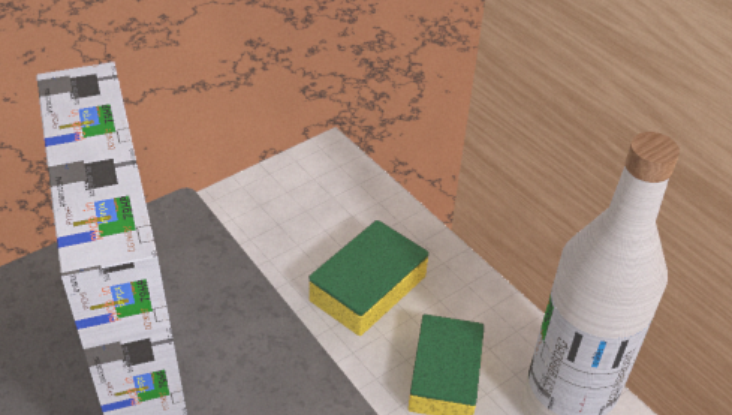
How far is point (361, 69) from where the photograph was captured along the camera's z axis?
256.3 centimetres

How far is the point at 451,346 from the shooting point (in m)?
0.821

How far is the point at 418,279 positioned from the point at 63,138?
38.7cm

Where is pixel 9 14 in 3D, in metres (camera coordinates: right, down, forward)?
(-1.038, -0.563, 2.697)

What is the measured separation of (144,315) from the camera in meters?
0.604

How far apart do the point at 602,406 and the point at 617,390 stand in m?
0.019

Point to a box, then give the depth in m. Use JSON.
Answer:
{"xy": [114, 273], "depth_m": 0.568}

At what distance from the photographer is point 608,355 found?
2.303 feet

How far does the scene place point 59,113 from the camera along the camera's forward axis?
0.661 metres

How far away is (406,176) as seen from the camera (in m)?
2.271

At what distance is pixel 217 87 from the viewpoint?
8.162 ft

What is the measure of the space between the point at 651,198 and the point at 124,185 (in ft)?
1.132

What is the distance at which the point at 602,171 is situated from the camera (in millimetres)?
1090

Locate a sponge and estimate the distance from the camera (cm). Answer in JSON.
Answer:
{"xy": [446, 367], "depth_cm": 80.5}

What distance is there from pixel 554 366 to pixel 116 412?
0.336 m

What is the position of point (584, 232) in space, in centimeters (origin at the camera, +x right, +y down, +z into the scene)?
(15.5, 1.8, 67.4)

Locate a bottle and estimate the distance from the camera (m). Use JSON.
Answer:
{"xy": [602, 303], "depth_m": 0.663}
